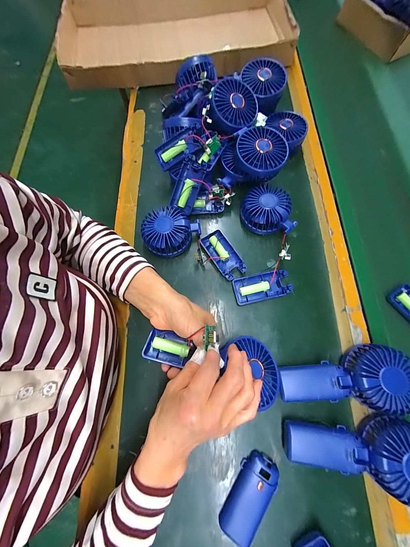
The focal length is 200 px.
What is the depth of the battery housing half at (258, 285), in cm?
33.8
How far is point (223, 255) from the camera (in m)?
0.345
